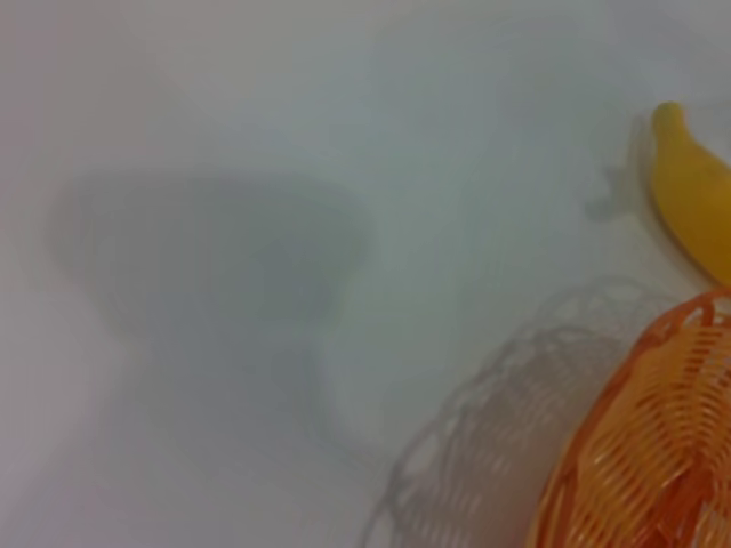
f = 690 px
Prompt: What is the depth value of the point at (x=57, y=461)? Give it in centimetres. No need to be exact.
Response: 19 cm

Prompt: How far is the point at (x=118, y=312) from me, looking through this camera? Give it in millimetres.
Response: 214 mm

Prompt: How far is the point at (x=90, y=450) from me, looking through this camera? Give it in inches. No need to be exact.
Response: 8 in

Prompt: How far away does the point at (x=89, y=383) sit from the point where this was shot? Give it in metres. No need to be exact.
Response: 0.20 m

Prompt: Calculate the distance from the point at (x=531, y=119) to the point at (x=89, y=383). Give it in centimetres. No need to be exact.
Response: 22 cm

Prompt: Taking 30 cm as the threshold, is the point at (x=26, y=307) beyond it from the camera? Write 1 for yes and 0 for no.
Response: 0

